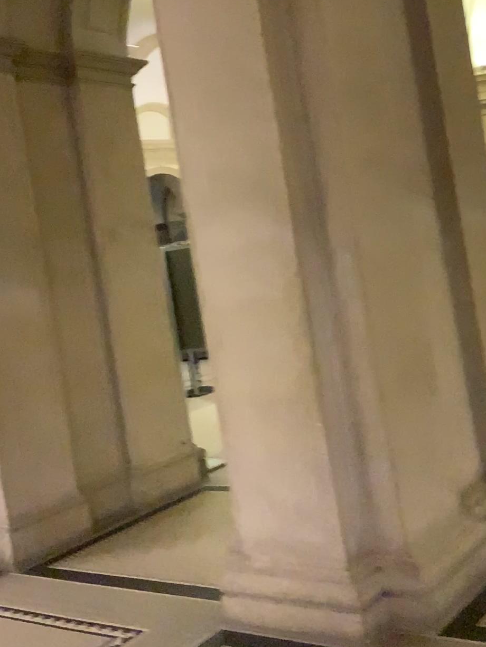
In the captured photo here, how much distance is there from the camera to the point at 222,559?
452cm

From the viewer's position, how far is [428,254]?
13.2ft

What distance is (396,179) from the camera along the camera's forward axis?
12.2ft

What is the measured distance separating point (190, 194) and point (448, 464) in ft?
5.64

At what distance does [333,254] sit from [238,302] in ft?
1.50

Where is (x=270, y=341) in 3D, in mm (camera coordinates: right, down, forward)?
(113, 74, 3515)

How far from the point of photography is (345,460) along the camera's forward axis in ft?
11.5

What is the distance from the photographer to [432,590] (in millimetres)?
3426

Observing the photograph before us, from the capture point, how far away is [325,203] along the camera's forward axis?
3419 millimetres

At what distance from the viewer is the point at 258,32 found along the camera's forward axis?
3.33 metres

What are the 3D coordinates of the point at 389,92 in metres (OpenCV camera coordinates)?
(0.67, -1.05, 3.75)

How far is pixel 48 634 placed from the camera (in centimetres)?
400

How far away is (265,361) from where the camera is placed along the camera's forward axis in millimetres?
3543

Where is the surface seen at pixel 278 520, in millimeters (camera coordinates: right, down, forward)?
(149, 822, 3622)
